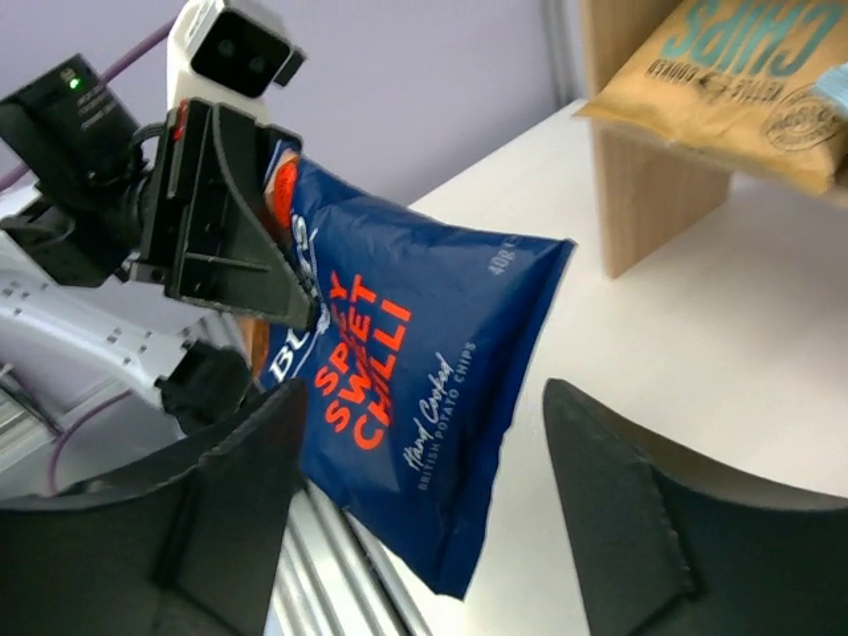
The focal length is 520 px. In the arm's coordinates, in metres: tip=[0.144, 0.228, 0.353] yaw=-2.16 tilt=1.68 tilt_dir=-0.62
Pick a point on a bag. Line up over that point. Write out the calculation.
Bag: at (398, 384)
Where the gripper would land: (444, 431)
Gap right in the image ≈ -0.014 m
Gap up in the image ≈ 0.017 m
Image right, in the arm's axes = (cos(yaw), sin(yaw)) = (cos(-2.16), sin(-2.16)) = (-0.556, -0.831)
Image up, in the arm's axes = (-sin(yaw), cos(yaw)) = (0.831, -0.556)
Move = gap right · image right + gap up · image up = -0.014 · (-0.556, -0.831) + 0.017 · (0.831, -0.556) = (0.022, 0.002) m
New position = tip + move = (0.144, 0.228) + (0.022, 0.002) = (0.166, 0.230) m
Distance to move = √(0.022² + 0.002²) = 0.022 m
Lined up to begin with (within 0.02 m)? 0.022 ≥ 0.02, so no
